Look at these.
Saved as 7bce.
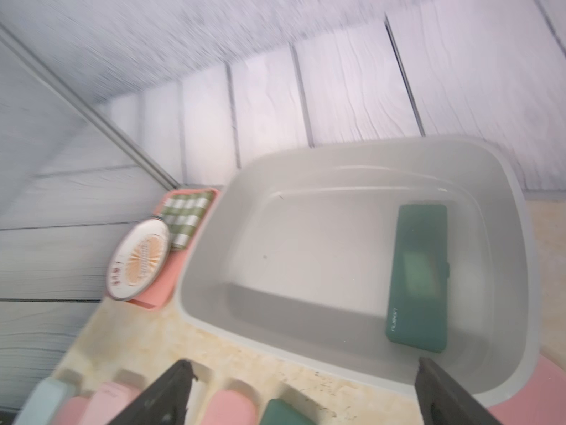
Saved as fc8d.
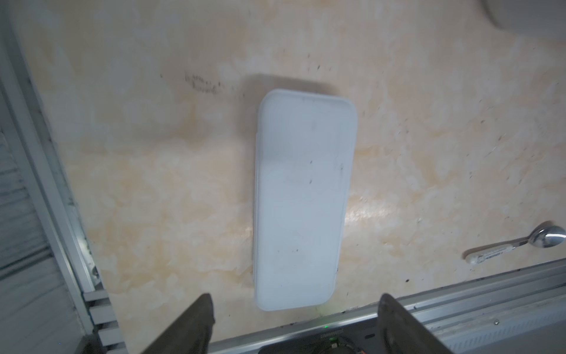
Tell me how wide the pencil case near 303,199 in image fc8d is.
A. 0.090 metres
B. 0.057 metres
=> A
